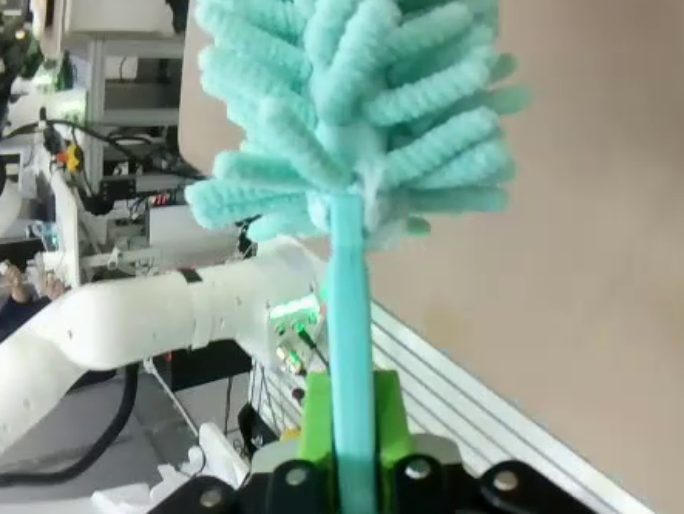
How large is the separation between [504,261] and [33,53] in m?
0.668

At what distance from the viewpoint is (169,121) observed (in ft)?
6.589

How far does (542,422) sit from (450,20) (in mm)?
351

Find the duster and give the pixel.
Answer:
(349, 51)

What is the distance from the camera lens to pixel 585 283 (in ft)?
1.160

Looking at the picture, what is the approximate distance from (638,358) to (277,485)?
0.307 metres

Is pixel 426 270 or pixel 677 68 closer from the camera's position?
pixel 677 68

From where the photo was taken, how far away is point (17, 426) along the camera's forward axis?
0.581 m

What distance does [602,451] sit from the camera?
1.156ft

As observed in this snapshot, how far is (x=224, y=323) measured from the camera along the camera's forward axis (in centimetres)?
76.4

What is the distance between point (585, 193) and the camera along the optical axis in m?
0.346

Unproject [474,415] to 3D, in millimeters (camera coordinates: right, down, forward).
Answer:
(113, 134, 451)

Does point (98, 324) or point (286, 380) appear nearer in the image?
point (98, 324)

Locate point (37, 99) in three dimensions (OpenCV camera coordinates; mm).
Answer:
(-1105, -576, 1774)

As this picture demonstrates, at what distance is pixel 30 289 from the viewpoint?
7.660ft

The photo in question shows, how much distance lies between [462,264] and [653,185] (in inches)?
6.76

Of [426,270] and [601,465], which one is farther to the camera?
[426,270]

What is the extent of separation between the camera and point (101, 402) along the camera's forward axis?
3637mm
